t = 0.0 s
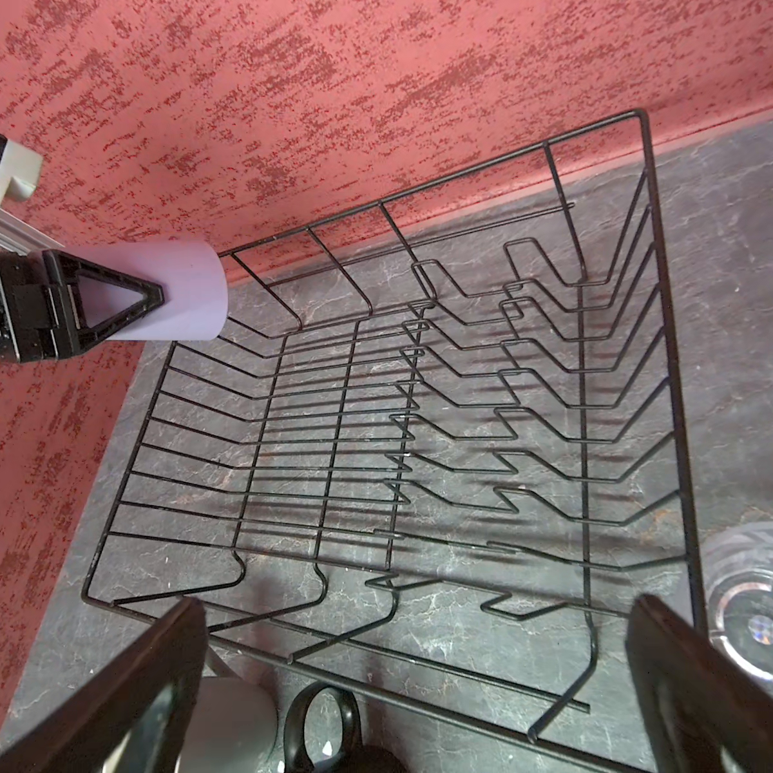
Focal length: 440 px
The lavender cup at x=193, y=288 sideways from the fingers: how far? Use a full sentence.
The horizontal offset in the image from the tool tip to the lavender cup at x=193, y=288 is 18 cm left.
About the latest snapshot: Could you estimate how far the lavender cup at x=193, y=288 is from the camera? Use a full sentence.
The image puts the lavender cup at x=193, y=288 at a depth of 37 cm.
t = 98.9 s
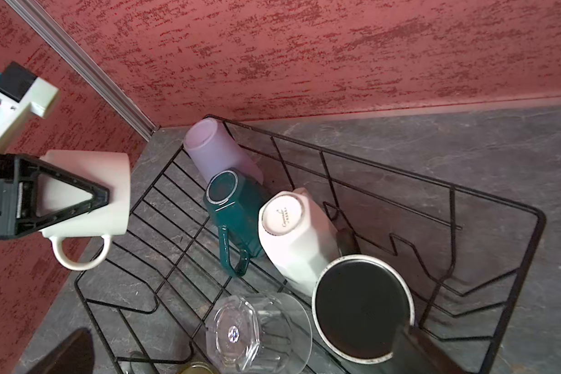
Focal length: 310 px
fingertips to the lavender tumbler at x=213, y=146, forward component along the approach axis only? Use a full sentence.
Only counting the approach direction, the lavender tumbler at x=213, y=146 is forward of the fingertip plane by 34 cm.
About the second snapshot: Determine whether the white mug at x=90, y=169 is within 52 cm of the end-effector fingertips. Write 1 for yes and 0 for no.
1
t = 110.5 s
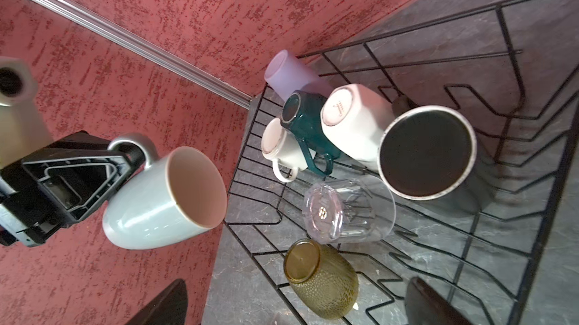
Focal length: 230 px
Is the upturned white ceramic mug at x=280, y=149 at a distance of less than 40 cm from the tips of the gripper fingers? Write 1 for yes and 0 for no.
1
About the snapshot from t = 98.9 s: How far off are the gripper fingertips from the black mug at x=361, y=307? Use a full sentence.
Measured at the fingertips, my distance to the black mug at x=361, y=307 is 19 cm.
